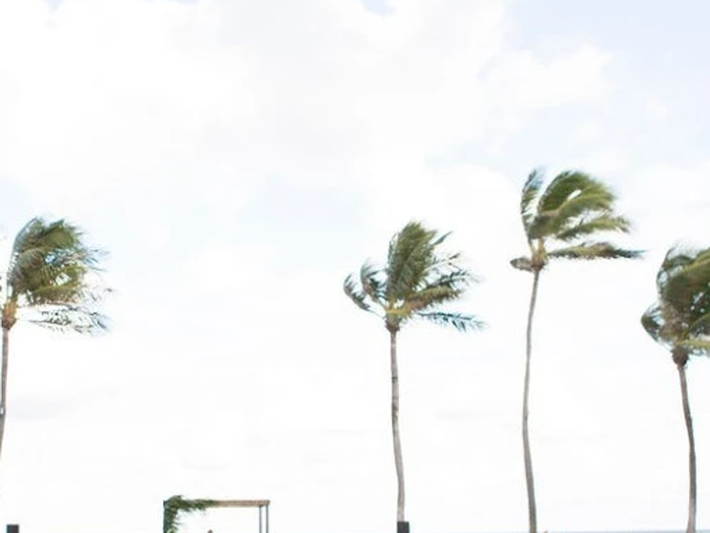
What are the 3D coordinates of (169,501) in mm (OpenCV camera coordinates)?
(-5084, 6465, 33266)

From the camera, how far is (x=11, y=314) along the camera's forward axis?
3311cm

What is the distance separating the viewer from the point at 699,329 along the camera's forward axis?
35.2m

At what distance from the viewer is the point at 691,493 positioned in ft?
114

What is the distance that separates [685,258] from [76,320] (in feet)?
56.1

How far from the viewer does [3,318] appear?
3305 centimetres

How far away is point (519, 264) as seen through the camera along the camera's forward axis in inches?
1379

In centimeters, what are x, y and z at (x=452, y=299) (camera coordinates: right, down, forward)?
(287, 99, 3702)

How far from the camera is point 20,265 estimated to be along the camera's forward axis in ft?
108

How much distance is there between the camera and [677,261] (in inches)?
1391

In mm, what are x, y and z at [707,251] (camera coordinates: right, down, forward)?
(9580, -374, 34922)

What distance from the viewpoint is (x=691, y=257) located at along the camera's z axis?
35157mm

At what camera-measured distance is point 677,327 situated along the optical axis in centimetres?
3540
